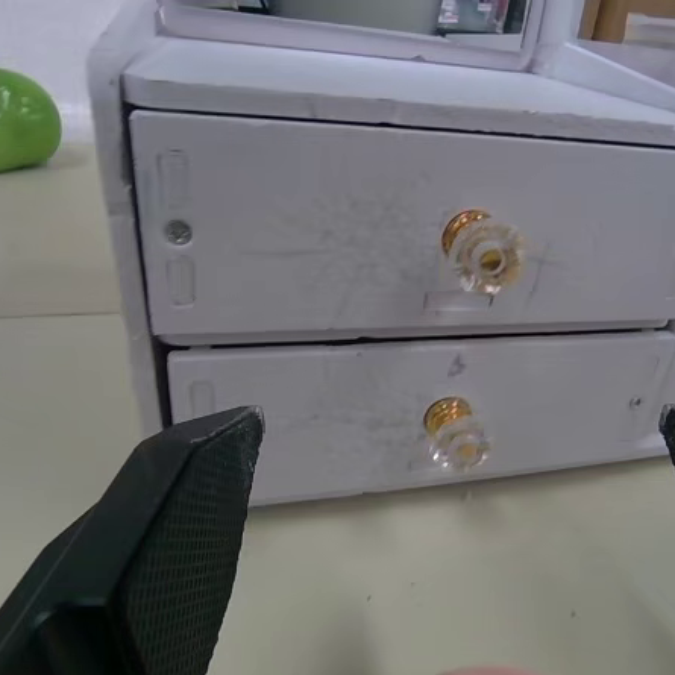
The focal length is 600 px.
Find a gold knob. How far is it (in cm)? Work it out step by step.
Location: (483, 249)
Edges: (464, 212), (505, 286)
Size in pixels = √((505 - 464)² + (286 - 212)²) = 85 px
Real size ≈ 2.1 cm
Distance from the camera = focal length · real size / size in pixels = 600 · 2.1 / 85 = 14.8 cm
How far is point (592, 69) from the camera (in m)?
0.226
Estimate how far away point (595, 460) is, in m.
0.208
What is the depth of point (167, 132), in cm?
11.8
